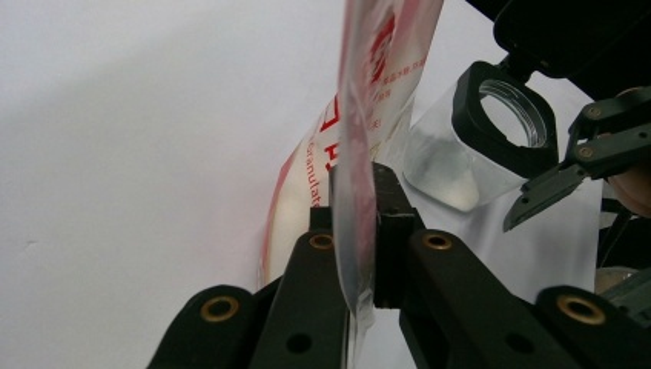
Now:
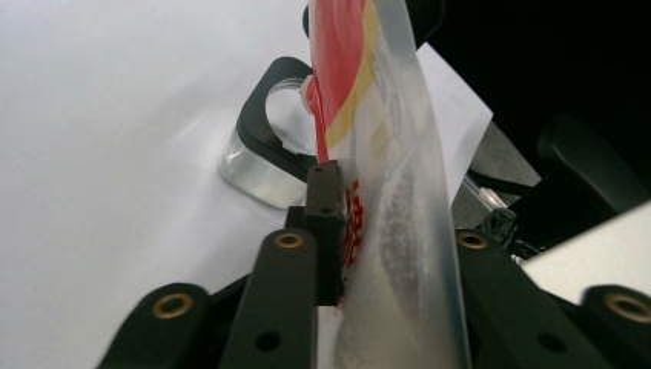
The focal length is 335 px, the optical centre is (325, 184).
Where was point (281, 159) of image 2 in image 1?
[506, 152]
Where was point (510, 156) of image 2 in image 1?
hidden
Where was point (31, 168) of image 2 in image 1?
[257, 182]
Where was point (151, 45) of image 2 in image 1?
[320, 69]
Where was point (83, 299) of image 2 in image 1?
hidden
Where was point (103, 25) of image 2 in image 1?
[282, 55]
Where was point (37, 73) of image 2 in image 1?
[245, 99]
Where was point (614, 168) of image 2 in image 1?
out of view
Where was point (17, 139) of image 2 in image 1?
[242, 157]
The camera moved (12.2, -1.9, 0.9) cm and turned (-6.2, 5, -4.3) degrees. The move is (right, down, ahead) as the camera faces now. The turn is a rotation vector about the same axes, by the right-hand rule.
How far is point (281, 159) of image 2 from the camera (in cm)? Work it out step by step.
Match in image 1: (506, 152)
Lens distortion: small
Without the rotation = (506, 152) rotated by (6.2, -5, 4.3) degrees = (475, 129)
Shift in x = 475 - 281 = 194 px
Pixels from centre = 475 - 325 = 150 px
Depth = (focal length * move right - pixels from centre * move ahead) / shift = (335 * 12.2 - 150 * 0.9) / 194 = (4087 - 135) / 194 = 3952 / 194 = 20.4 cm
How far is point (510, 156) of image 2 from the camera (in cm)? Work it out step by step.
Match in image 1: hidden, so can't triangulate
Estimated depth ~ 151.2 cm
